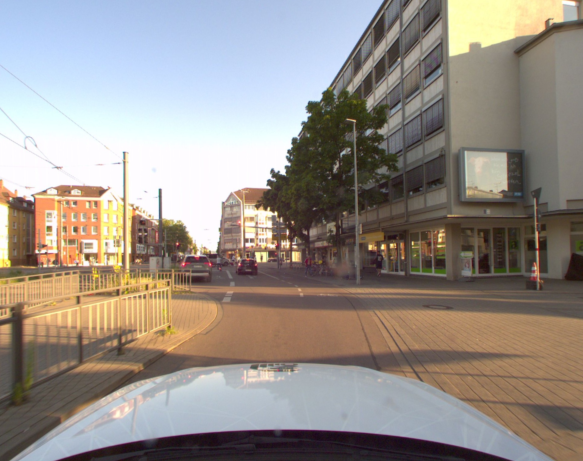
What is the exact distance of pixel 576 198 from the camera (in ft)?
51.2

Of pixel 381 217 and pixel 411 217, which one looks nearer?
pixel 411 217

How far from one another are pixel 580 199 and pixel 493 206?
11.4 ft

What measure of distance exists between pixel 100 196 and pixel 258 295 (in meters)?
76.2

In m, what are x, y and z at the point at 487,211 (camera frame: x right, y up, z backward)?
(10.52, 0.95, -16.75)

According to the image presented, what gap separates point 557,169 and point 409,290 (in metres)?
10.4

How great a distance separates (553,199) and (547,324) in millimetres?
12653

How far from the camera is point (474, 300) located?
9.71 m

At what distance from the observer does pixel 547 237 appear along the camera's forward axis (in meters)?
15.9

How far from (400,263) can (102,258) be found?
71.6m

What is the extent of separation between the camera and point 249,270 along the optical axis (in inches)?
967

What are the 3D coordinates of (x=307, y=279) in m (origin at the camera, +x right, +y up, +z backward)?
(1.04, -3.33, -19.68)

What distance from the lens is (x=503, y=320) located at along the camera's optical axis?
6.85 meters

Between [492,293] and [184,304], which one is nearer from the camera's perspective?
[184,304]

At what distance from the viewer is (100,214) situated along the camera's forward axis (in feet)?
229

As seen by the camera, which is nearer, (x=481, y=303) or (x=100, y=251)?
(x=481, y=303)

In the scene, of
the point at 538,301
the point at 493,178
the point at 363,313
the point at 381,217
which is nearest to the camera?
the point at 363,313

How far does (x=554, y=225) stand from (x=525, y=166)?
3.42m

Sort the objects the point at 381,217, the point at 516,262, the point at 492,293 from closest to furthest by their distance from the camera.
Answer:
the point at 492,293 → the point at 516,262 → the point at 381,217

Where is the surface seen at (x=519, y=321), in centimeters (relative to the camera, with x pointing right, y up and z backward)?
(507, -203, -680)

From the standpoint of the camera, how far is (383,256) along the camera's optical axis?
20256mm

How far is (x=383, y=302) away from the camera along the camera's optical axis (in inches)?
360

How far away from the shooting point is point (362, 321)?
21.4ft
